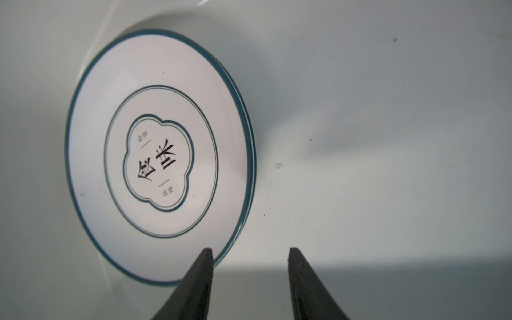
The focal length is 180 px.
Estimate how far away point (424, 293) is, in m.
0.12
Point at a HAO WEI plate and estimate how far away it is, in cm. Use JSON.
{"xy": [160, 154], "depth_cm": 16.1}
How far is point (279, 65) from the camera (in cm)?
13.5
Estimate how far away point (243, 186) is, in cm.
13.7
